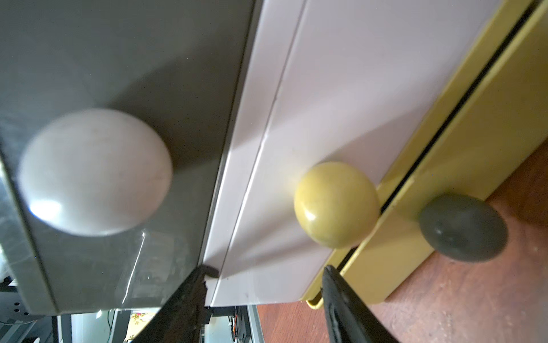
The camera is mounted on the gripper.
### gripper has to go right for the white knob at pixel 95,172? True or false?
false

